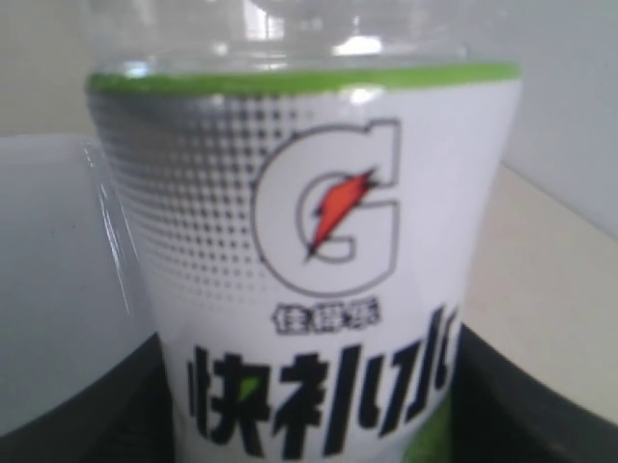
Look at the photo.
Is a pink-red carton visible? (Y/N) N.
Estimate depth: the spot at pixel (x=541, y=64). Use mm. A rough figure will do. 355
